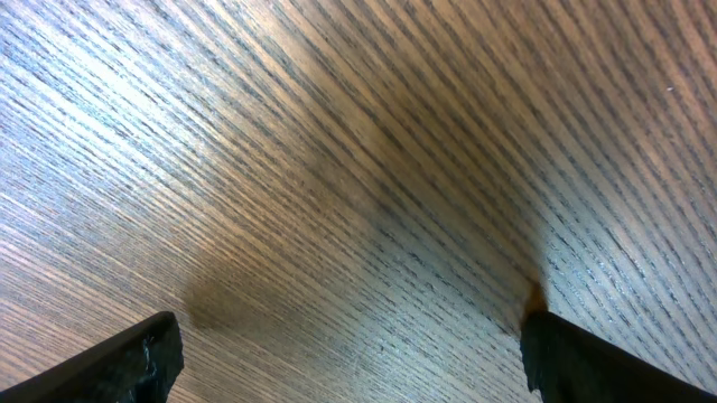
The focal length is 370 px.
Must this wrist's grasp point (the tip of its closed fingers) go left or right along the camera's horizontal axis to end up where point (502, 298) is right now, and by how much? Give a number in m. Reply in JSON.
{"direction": "right", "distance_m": 0.039}

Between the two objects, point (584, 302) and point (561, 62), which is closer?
point (561, 62)

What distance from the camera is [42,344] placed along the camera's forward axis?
4.45 inches

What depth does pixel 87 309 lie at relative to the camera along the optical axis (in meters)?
0.105

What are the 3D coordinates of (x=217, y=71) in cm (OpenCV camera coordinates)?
(-2.8, -2.6, 7.2)

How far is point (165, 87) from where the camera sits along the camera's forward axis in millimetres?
74

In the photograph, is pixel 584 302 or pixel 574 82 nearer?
pixel 574 82

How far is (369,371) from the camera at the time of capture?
0.111 metres

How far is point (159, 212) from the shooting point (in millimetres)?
88

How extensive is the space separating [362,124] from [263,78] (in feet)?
0.071

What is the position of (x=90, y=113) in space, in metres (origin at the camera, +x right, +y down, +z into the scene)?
(-0.058, -0.019, 0.077)

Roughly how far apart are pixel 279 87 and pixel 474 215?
2.02 inches

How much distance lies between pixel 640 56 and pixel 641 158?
0.85 inches

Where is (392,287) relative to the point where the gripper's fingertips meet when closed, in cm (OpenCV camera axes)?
(1.0, -1.2, 0.0)

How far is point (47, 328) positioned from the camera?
109 millimetres

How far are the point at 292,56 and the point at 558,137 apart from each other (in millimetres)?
57

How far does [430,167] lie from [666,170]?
0.051 m

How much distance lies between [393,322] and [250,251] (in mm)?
44

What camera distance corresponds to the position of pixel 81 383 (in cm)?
6.3

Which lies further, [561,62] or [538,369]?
[538,369]

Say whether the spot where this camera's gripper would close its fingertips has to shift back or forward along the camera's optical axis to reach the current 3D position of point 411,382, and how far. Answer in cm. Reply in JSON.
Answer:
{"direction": "forward", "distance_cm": 1.7}

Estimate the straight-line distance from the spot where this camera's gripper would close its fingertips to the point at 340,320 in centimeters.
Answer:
0.8

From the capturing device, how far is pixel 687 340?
100 millimetres

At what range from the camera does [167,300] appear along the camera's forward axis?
10.1cm

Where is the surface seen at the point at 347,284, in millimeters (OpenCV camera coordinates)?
(-3, 22, 96)
